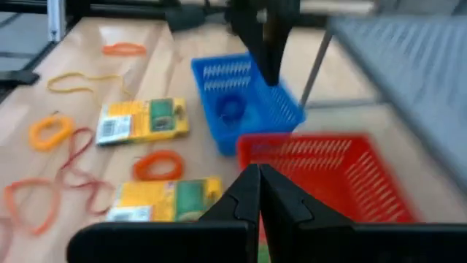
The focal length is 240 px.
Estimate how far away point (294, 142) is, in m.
0.27
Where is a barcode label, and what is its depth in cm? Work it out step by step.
Position in the image: (114, 130)
Edges: (97, 130), (130, 127)
Apparent size = sqrt((130 - 97)^2 + (130 - 127)^2) = 33 px
Actual size ≈ 4.1 cm
Distance = focal length * actual size / apparent size = 240 * 4.1 / 33 = 29.8 cm
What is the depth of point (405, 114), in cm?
18.4
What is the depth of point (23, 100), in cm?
34.7
